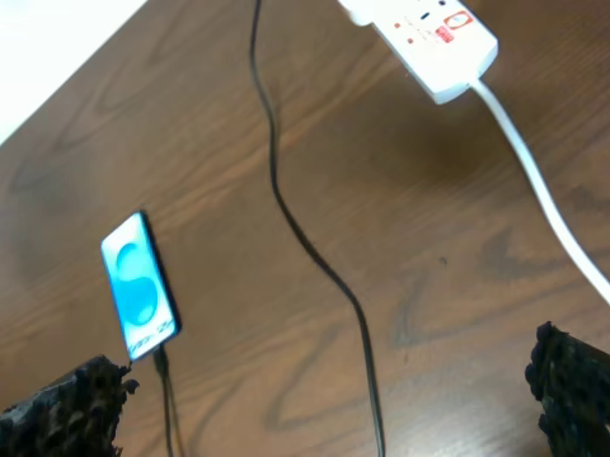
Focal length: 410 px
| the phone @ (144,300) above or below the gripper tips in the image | above |
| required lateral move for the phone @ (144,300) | left |
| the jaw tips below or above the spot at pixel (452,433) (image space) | above |
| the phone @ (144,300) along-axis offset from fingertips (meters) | 0.30 |
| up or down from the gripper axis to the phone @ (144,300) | down |
